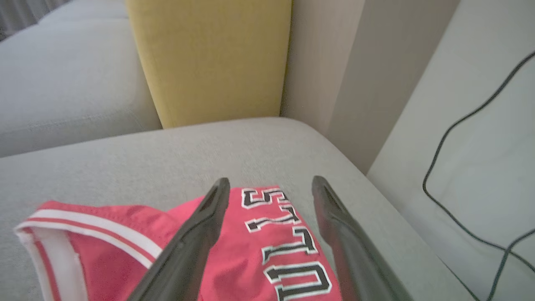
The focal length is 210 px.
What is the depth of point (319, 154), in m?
0.34
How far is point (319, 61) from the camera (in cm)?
41.6
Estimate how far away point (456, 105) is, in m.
0.42
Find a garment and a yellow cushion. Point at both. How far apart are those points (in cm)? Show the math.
Garment: at (93, 246), depth ≈ 13.6 cm
Yellow cushion: at (212, 42), depth ≈ 37.7 cm
Gap across the image ≈ 28.5 cm
Depth gap = 37.7 - 13.6 = 24.1 cm
Total distance = sqrt(gap across the image^2 + depth gap^2) = sqrt(28.5^2 + 24.1^2) = 37.3 cm
